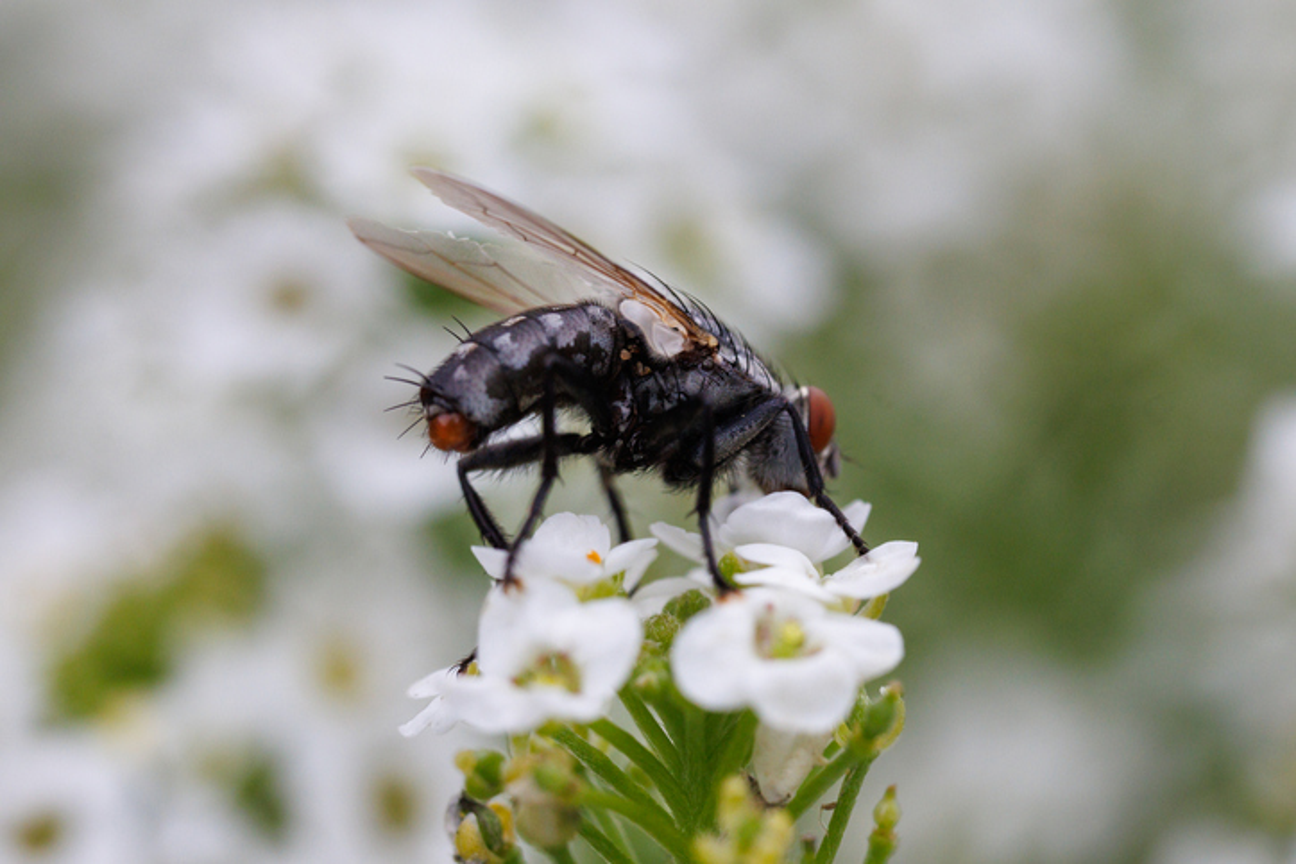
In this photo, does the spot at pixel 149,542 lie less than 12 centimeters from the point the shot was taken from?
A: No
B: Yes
B

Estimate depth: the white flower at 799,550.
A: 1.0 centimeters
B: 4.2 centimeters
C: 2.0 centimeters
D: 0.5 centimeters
B

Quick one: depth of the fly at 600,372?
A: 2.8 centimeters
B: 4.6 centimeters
B

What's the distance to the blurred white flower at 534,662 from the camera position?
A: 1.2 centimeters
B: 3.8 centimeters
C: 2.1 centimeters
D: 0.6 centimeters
B

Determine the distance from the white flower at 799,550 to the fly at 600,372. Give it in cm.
0.7 centimeters

